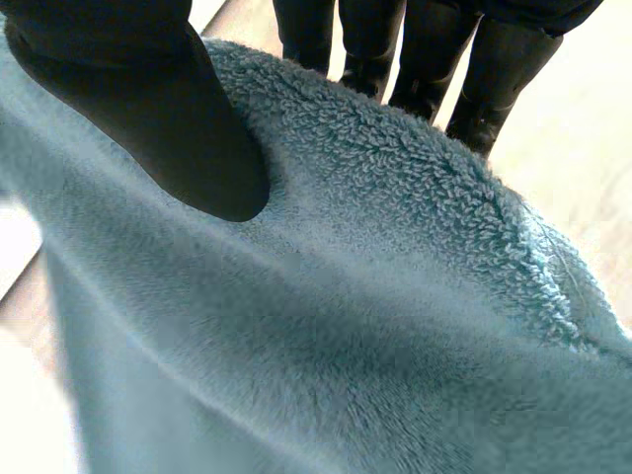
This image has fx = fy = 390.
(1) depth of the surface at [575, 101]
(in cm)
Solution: about 60.0 cm
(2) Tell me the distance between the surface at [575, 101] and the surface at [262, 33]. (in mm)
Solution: about 624 mm
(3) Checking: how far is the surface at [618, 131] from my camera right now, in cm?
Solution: about 56.6 cm
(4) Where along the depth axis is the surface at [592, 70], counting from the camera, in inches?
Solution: about 24.0 in
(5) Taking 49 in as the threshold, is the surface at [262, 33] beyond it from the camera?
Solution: no
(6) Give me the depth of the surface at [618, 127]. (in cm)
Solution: about 56.8 cm
